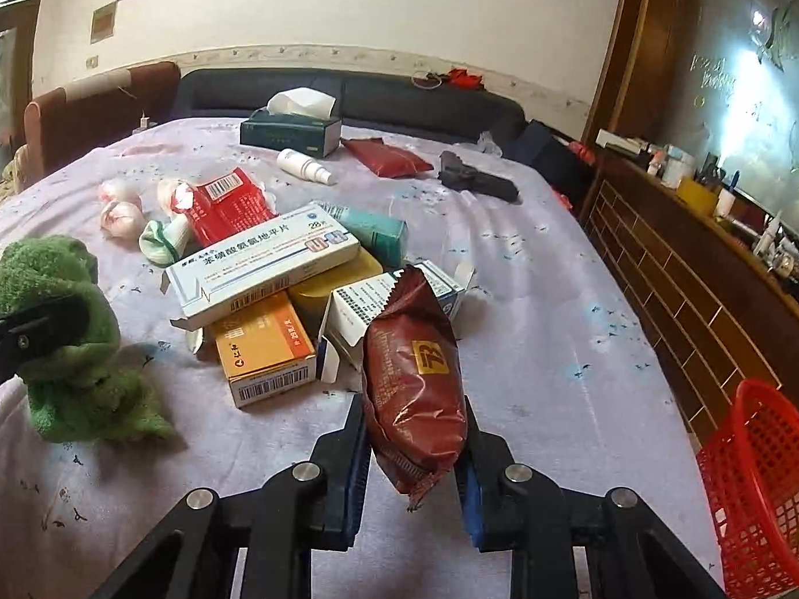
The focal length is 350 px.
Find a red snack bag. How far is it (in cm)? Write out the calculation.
Position in the image: (412, 379)
Edges: (363, 394), (460, 380)
Span in pixels = √((460 - 363)² + (394 - 380)²) = 98 px
True span ≈ 2.9 cm
Distance from the camera = focal length × true span / span in pixels = 350 × 2.9 / 98 = 10.4 cm
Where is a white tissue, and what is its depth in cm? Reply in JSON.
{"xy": [303, 100], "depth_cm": 46.3}
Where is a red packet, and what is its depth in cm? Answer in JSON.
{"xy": [229, 204], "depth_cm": 24.2}
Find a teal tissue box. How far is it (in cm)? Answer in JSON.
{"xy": [312, 136], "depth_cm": 45.6}
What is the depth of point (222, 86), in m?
1.333
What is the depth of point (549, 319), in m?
0.264
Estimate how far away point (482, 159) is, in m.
0.629
